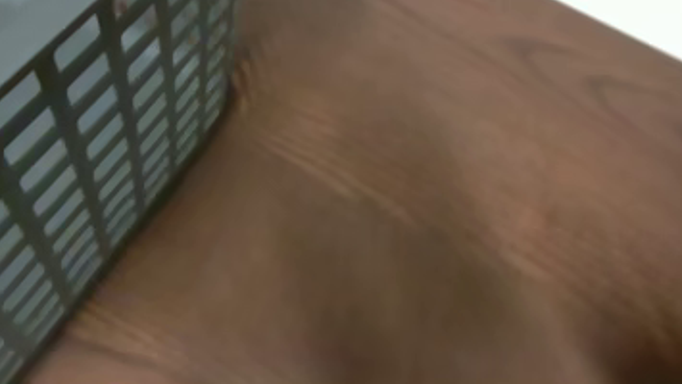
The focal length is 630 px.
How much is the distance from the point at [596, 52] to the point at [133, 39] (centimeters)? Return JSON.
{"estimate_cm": 50.5}
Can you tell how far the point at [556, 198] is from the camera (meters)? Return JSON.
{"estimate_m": 0.541}
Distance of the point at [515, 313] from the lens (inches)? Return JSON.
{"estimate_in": 18.9}
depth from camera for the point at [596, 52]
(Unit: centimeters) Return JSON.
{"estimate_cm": 64.4}
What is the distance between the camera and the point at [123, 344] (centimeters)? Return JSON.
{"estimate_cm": 44.0}
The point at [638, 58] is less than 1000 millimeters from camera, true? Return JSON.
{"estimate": true}
